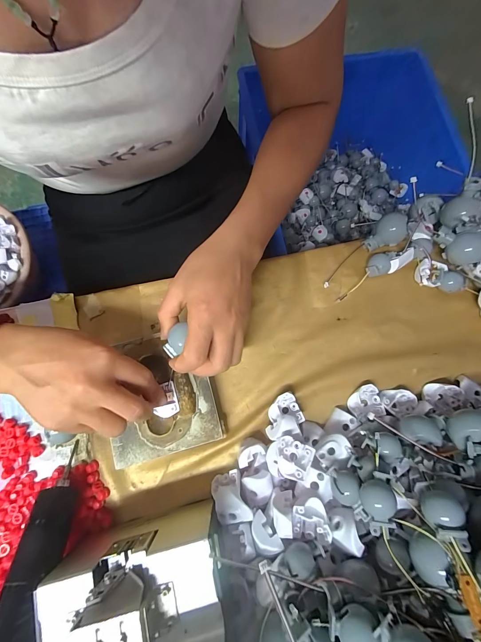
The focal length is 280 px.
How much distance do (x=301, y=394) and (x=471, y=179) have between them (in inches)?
11.57

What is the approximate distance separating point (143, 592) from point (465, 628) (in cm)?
20.4

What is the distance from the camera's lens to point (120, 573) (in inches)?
7.96

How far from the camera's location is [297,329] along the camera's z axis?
31.8 cm

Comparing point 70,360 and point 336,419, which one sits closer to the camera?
point 70,360

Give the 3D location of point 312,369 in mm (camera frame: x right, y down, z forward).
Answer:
(78, 52, 308)

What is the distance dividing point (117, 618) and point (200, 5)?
38.7 cm

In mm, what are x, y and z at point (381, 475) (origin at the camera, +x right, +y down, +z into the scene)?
(109, 120, 220)

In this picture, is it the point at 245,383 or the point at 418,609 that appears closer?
the point at 418,609

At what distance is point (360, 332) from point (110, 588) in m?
0.308

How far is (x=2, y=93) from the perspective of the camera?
6.91 inches

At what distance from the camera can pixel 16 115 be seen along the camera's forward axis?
0.612ft

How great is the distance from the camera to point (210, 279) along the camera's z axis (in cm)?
22.7

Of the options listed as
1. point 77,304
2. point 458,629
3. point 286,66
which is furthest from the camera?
point 77,304

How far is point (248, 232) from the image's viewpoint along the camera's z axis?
9.66 inches

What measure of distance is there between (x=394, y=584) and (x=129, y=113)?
15.23 inches

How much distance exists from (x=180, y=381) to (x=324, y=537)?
17.7 cm

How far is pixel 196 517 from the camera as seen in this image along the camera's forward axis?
265 millimetres

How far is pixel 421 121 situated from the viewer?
0.676 m

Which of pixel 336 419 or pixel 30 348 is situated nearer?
pixel 30 348

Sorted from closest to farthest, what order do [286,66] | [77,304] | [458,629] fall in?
[458,629] < [286,66] < [77,304]

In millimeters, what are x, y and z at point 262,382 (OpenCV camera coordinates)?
(24, 67, 307)

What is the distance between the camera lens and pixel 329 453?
0.850ft
